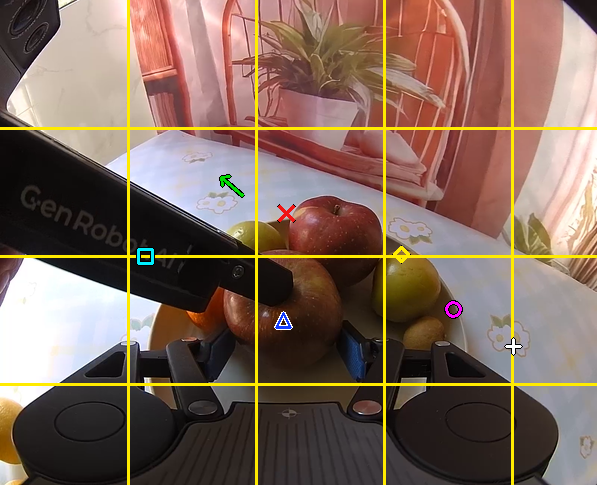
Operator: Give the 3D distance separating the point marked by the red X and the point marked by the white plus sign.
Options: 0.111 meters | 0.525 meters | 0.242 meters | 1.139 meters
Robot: 0.242 meters
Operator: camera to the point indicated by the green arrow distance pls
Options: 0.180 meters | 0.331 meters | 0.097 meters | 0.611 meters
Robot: 0.331 meters
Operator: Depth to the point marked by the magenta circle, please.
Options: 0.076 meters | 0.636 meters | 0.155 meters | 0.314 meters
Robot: 0.155 meters
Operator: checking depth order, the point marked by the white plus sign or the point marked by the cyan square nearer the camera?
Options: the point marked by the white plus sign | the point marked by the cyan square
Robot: the point marked by the cyan square
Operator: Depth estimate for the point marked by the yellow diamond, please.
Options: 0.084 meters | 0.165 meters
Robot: 0.165 meters
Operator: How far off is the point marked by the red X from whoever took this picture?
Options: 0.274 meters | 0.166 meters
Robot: 0.274 meters
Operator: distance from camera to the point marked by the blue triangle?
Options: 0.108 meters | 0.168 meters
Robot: 0.108 meters
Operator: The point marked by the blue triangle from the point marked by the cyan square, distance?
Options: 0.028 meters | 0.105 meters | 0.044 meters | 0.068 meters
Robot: 0.068 meters
